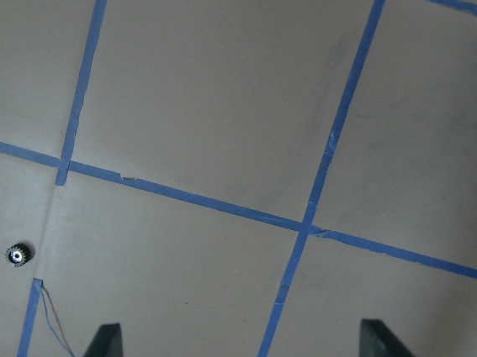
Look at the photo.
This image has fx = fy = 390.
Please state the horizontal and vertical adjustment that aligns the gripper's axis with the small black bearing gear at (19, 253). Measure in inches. 7.9 inches to the left; 1.2 inches down
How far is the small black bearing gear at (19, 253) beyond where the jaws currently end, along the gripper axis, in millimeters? 224 millimeters
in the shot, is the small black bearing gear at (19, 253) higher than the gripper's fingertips yes
